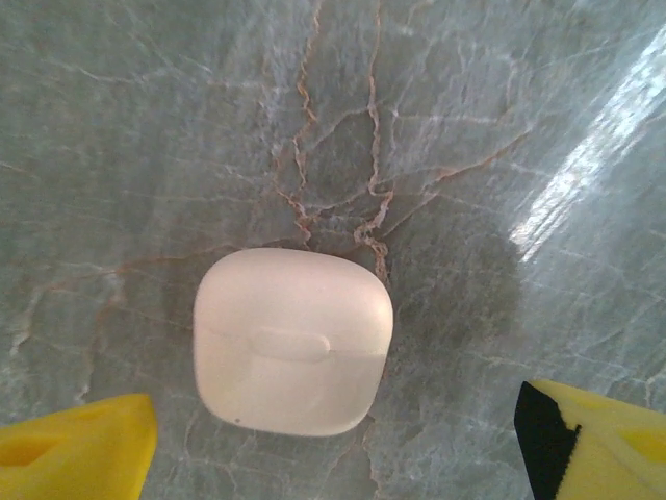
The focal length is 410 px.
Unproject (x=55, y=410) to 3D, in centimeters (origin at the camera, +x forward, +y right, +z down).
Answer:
(12.1, -8.1, 4.8)

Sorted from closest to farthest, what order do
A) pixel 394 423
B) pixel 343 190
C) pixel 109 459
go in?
pixel 109 459, pixel 343 190, pixel 394 423

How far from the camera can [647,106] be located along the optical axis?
0.293 ft

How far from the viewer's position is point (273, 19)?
0.085m

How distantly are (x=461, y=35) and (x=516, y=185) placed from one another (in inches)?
1.40

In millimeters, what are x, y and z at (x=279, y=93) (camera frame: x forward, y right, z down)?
(90, -11, -35)

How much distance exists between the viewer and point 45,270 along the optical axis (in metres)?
0.106

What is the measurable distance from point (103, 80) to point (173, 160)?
0.022 meters

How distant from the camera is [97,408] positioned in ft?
0.265

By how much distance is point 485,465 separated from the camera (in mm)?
124

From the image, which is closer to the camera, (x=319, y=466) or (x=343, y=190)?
(x=343, y=190)

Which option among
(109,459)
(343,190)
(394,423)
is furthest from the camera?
(394,423)

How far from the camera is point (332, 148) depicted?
9.4cm

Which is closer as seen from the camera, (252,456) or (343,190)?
(343,190)

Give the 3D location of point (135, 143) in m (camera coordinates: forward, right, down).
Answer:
(0.094, -0.045, -0.025)

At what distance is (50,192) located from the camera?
99mm

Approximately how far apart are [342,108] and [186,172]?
3.9cm

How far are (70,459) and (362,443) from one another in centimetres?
8.1

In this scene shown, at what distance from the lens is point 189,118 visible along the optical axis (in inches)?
3.63

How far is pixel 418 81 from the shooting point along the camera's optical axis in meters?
0.089

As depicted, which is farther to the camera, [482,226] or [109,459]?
[482,226]

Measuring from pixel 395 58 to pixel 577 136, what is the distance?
0.147ft

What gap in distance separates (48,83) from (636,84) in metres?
0.129
